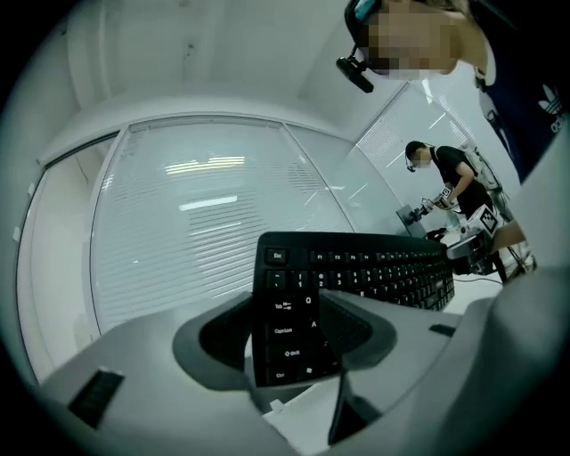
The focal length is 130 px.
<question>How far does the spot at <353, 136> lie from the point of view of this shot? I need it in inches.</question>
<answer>64.2 in</answer>
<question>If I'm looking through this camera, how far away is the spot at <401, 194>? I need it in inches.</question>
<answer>52.4 in</answer>
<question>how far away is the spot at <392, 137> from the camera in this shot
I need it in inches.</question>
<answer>47.4 in</answer>
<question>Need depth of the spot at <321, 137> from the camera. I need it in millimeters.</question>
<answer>1225 mm</answer>
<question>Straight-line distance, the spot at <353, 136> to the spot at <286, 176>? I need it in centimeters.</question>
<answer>168.7 cm</answer>
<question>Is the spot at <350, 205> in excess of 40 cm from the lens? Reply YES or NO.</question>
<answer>YES</answer>
